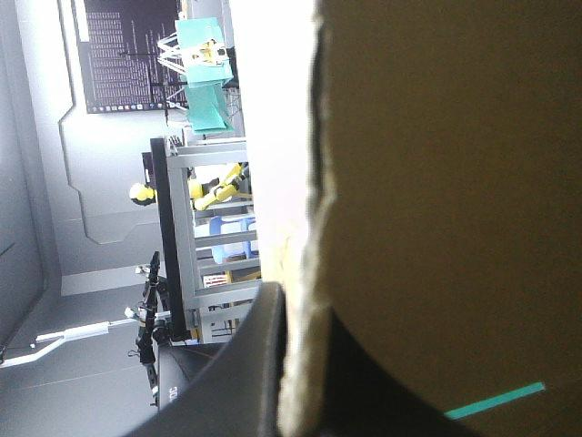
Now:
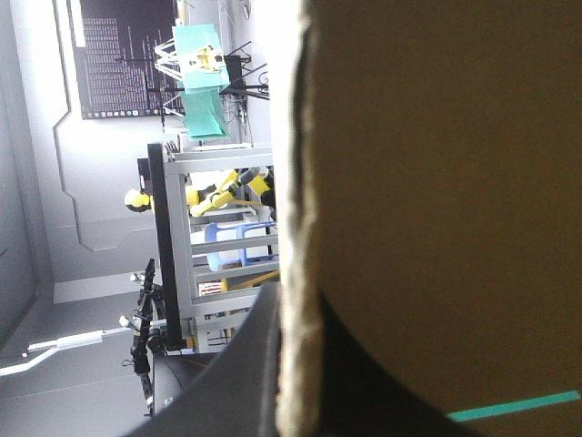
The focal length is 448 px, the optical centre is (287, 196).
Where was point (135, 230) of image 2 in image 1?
[140, 224]
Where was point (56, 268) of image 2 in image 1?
[63, 261]
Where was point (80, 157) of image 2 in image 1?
[85, 152]
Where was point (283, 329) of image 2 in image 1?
moved
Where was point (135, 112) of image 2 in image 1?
[140, 106]
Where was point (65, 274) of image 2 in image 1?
[72, 267]
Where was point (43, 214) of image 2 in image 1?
[49, 208]
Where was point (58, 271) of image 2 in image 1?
[65, 264]
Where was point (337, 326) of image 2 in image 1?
on the gripper
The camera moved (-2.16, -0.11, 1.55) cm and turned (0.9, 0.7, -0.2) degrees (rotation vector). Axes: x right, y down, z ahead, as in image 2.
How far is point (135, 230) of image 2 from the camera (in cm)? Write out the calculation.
Match in image 1: (140, 224)
Lens distortion: small
With the camera's turn undone = (140, 224) rotated by (-0.9, -0.7, 0.2) degrees = (134, 231)
Shift in x = 134 - 135 = -1 px, too small to triangulate
Depth ≈ 469.5 cm
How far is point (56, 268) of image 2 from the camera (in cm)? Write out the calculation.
Match in image 1: (63, 261)
Lens distortion: small
With the camera's turn undone = (63, 261) rotated by (-0.9, -0.7, 0.2) degrees = (55, 268)
Shift in x = 55 - 56 = -1 px, too small to triangulate
Depth ≈ 461.1 cm
